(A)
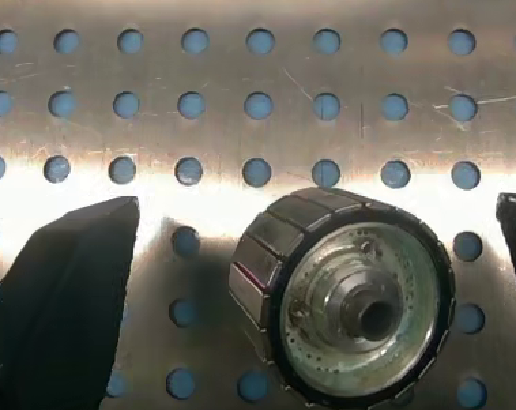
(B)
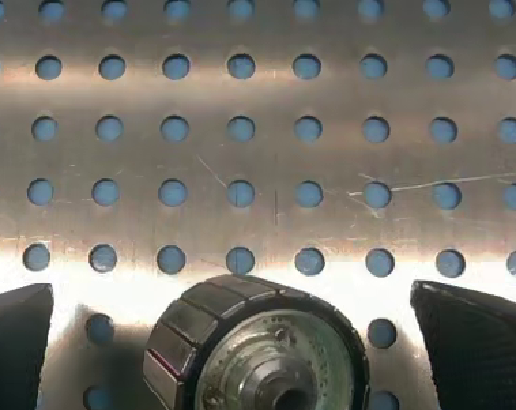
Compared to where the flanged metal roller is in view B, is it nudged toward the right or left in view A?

right

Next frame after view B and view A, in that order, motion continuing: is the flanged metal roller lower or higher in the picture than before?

higher

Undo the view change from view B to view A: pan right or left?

right

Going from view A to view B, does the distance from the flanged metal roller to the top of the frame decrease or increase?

increase

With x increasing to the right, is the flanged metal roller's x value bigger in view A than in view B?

yes

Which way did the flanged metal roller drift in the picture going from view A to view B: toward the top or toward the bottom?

toward the bottom

